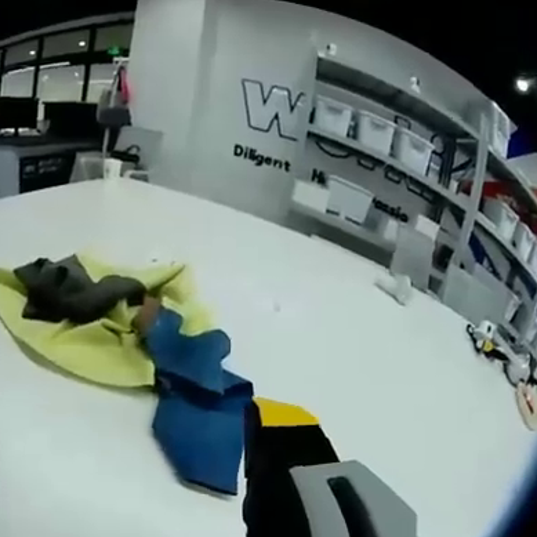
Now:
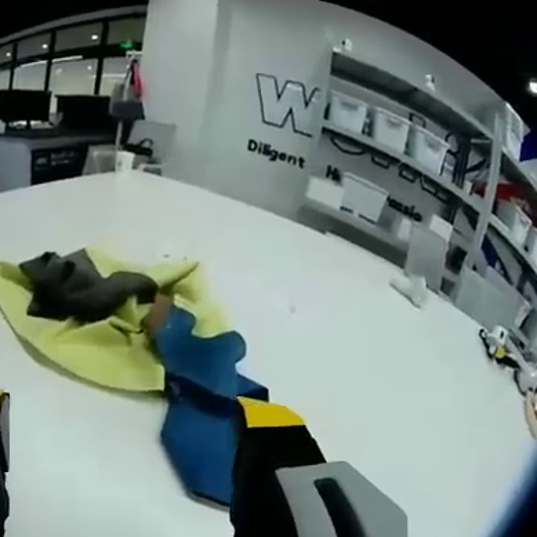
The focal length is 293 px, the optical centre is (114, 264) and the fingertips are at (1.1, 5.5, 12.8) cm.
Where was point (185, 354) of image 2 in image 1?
[173, 351]
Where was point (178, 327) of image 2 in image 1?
[167, 327]
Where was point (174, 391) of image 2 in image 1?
[165, 386]
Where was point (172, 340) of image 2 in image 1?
[161, 339]
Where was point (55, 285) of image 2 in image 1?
[50, 289]
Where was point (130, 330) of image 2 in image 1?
[121, 331]
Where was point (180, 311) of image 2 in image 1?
[168, 312]
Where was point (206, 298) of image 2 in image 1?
[192, 299]
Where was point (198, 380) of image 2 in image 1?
[187, 375]
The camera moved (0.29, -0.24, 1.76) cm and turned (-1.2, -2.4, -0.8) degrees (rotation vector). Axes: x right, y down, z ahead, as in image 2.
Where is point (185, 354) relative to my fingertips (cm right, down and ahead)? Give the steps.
In image 1: (173, 351)
Lens distortion: small
Corrected for the turn = (173, 351) rotated by (1.2, 2.4, 0.8) degrees = (184, 346)
Shift in y = 346 − 354 = -8 px, too small to triangulate
Estimated depth ≈ 25.1 cm
Right of the camera ≈ 6.5 cm
Down from the camera ≈ 8.1 cm
From the fingertips = (right, down, depth) − fingertips = (6.5, 8.1, 25.1) − (1.1, 5.5, 12.8) = (5.4, 2.6, 12.3) cm
Between the fingers? no
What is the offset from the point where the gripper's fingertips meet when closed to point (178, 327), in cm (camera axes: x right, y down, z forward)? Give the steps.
In image 1: (167, 327)
Lens distortion: small
Corrected for the turn = (167, 327) rotated by (1.2, 2.4, 0.8) degrees = (179, 322)
Shift in y = 322 − 327 = -5 px, too small to triangulate
Estimated depth ≈ 25.9 cm
Right of the camera ≈ 5.9 cm
Down from the camera ≈ 5.8 cm
From the fingertips = (right, down, depth) − fingertips = (5.9, 5.8, 25.9) − (1.1, 5.5, 12.8) = (4.8, 0.3, 13.1) cm
Between the fingers? no
